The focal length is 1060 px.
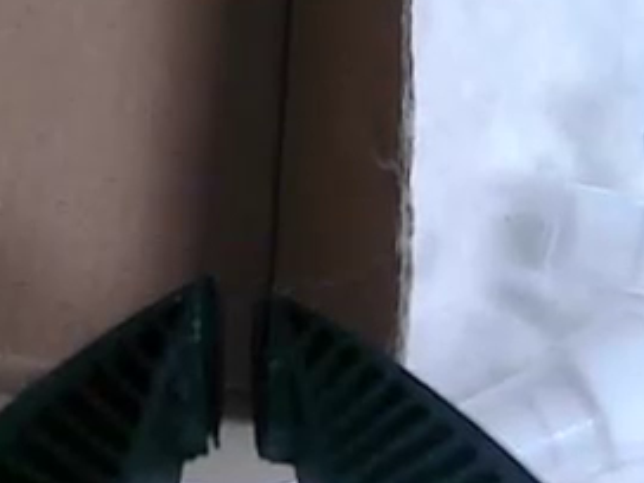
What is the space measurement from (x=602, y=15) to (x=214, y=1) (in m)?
0.097

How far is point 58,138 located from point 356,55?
0.061 metres

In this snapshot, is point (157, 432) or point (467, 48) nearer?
point (157, 432)

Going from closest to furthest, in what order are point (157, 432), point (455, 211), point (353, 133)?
1. point (157, 432)
2. point (353, 133)
3. point (455, 211)

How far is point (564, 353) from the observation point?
0.648ft

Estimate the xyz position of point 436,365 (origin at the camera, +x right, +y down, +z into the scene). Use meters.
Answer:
(0.023, 0.025, 0.213)

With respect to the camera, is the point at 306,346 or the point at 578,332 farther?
the point at 578,332

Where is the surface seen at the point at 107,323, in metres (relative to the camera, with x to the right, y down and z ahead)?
(-0.038, 0.014, 0.189)

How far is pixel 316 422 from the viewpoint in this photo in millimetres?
115

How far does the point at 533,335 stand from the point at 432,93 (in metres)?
0.057

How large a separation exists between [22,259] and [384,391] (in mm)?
99

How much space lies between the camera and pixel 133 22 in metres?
0.214

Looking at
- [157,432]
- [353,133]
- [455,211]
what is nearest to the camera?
[157,432]

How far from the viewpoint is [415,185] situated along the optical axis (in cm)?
22.7

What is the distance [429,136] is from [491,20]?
36mm

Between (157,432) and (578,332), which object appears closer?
(157,432)

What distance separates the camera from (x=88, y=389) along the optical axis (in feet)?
0.384

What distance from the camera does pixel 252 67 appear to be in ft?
0.708

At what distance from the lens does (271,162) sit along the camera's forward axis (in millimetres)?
210

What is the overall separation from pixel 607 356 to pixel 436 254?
0.044m

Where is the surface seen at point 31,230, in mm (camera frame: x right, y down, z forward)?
(-53, -2, 195)

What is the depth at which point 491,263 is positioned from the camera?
22.3cm

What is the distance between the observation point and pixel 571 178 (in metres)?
0.234
